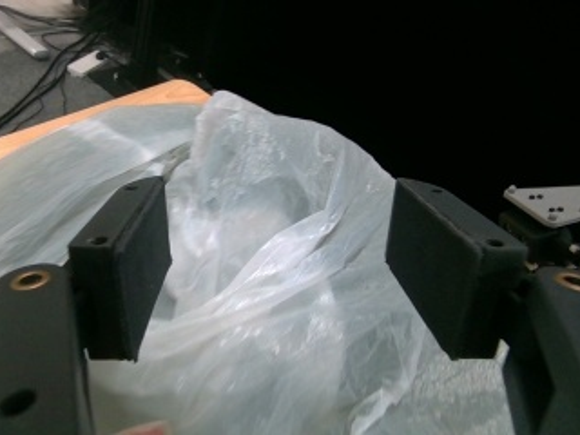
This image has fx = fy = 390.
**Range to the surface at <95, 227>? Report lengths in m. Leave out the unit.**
0.078

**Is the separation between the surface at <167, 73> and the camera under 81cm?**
no

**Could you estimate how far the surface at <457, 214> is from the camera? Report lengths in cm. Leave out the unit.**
9.2

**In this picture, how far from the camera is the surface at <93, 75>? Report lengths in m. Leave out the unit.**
1.520

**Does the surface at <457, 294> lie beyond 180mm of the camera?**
no

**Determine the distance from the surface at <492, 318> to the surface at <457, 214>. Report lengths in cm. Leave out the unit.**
2.3

